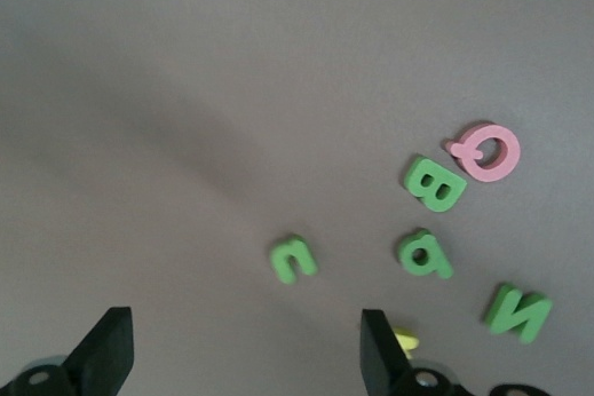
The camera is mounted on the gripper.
What's the along-axis gap between the gripper tips and the pink round letter seen at x=465, y=149? [cm]
Answer:
approximately 9 cm
What's the along-axis gap between the gripper tips and the small green letter seen at x=517, y=314? [cm]
Answer:
approximately 10 cm
is the small green letter seen at x=517, y=314 on the gripper's right side
Answer:
yes
Work out how much the end effector should move sideways and vertically to point at the pink round letter seen at x=465, y=149. [cm]
Answer:
right by 12 cm, up by 7 cm
